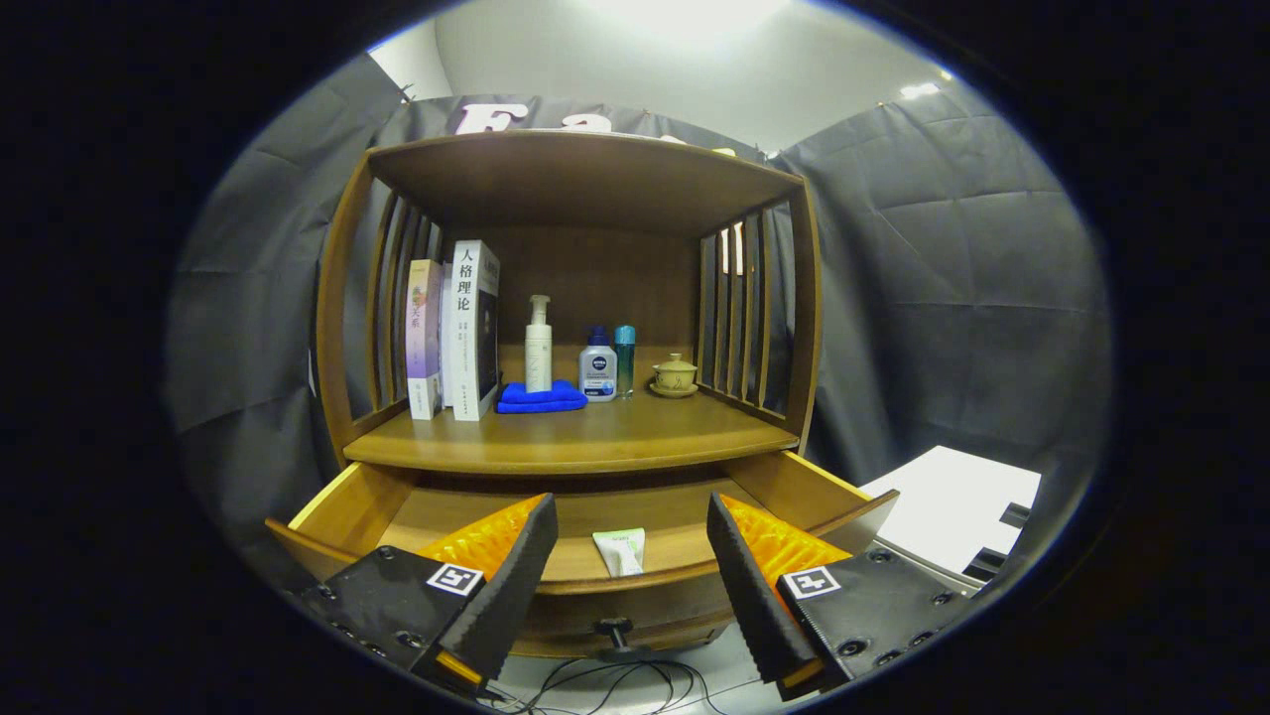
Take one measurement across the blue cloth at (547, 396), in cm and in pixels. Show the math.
Real span ≈ 12.4 cm
Endpoints: (499, 399), (584, 394)
Span in the image = √((584 - 499)² + (399 - 394)²) = 85 px
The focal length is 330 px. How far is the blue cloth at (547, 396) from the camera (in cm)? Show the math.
Depth = focal length × real span / span in the image = 330 × 12.4 / 85 = 48.1 cm
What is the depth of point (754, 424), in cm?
42.1
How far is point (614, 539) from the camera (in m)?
0.291
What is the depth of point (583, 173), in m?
0.355
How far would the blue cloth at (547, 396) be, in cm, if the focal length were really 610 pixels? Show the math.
Depth = focal length × real span / span in the image = 610 × 12.4 / 85 = 89.0 cm
